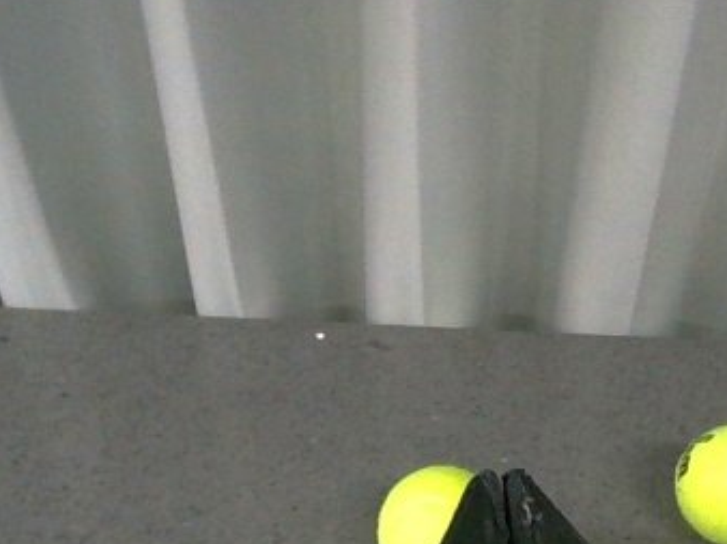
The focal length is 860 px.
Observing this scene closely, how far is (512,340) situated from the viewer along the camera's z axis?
0.663 meters

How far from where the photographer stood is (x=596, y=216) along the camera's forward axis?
0.604 m

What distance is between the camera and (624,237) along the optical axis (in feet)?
1.991

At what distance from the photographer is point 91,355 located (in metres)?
0.644

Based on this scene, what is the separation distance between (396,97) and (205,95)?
0.124 metres

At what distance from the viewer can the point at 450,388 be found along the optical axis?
0.610m

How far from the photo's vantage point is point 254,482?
528mm

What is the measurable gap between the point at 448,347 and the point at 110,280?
0.277 meters

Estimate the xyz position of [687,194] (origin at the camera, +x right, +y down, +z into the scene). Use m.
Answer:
(0.225, -0.054, 0.590)

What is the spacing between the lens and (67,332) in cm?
66.9

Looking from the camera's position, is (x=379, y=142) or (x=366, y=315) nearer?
(x=379, y=142)

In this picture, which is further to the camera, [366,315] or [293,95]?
[366,315]

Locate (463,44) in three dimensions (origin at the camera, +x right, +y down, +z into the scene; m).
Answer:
(0.064, -0.144, 0.550)

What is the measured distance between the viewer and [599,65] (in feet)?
1.820

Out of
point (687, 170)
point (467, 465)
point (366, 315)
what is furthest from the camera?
point (366, 315)

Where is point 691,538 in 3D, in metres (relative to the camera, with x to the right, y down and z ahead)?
(0.193, 0.157, 0.486)

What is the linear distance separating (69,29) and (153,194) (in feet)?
0.419

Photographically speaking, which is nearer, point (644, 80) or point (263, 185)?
point (644, 80)

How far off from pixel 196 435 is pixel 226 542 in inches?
3.91

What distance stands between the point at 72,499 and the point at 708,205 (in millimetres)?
467

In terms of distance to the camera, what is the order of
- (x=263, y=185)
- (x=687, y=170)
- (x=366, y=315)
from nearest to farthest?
(x=687, y=170) → (x=263, y=185) → (x=366, y=315)

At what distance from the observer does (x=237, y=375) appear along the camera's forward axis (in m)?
0.623

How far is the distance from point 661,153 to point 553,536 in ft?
1.731
